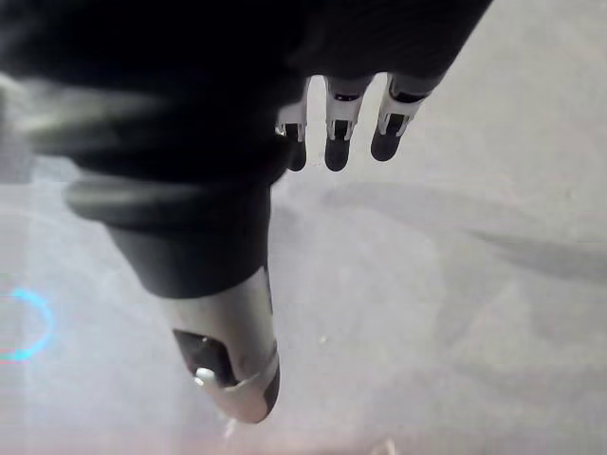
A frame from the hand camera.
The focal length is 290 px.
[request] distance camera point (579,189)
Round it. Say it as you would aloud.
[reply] twenty-six centimetres
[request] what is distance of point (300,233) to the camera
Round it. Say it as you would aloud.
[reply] twenty-two centimetres
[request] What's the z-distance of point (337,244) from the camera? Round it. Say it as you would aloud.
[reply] twenty-three centimetres
